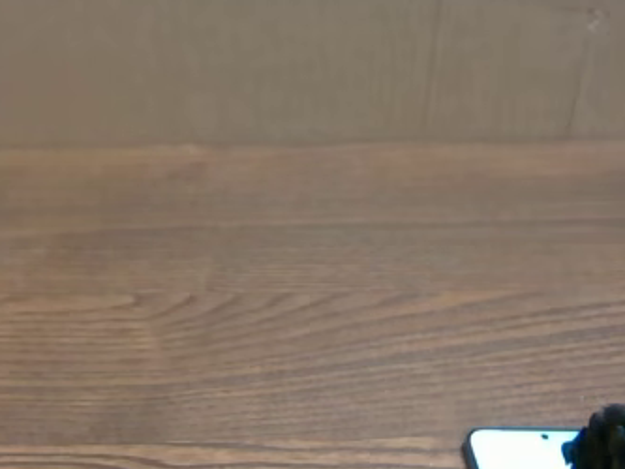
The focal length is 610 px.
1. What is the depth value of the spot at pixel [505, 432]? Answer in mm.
308 millimeters.
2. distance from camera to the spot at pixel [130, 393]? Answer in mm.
325 millimeters.
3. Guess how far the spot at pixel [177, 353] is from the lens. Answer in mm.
353 millimeters.
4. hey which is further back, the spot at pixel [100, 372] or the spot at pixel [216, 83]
The spot at pixel [216, 83].
